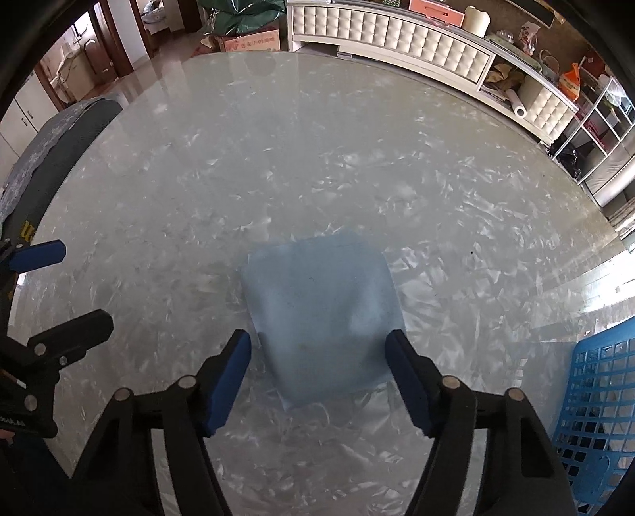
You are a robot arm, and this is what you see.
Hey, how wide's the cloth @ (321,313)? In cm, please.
I'd estimate 7.2 centimetres.

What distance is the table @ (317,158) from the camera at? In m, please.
It's 0.152 metres away.

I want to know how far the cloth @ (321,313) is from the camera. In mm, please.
Maybe 114 millimetres.

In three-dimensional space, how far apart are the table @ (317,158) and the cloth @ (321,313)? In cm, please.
I'd say 10.3 centimetres.

